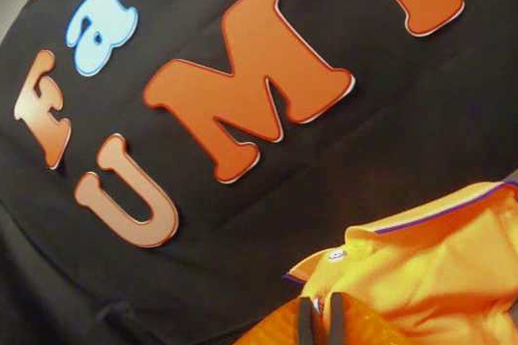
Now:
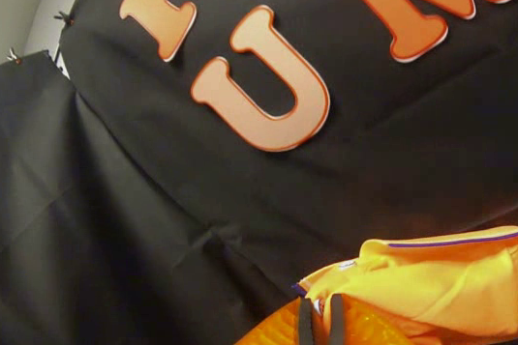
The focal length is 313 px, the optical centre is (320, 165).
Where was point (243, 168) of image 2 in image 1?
[124, 257]
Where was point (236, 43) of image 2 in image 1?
[101, 163]
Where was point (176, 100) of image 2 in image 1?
[65, 200]
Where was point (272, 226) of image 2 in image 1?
[154, 303]
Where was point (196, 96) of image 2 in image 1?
[78, 200]
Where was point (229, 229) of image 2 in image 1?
[122, 304]
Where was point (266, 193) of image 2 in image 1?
[144, 277]
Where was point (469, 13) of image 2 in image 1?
[277, 136]
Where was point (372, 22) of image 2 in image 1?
[198, 151]
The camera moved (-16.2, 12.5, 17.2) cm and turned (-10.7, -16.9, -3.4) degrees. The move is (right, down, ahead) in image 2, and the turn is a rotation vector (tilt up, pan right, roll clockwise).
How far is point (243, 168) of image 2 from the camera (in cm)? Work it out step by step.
Same point in image 1: (124, 257)
Lens distortion: too large to triangulate
Depth by eye: about 79.1 cm
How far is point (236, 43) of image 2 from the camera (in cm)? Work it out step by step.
Same point in image 1: (101, 163)
Lens distortion: too large to triangulate
Depth by eye: about 60.4 cm
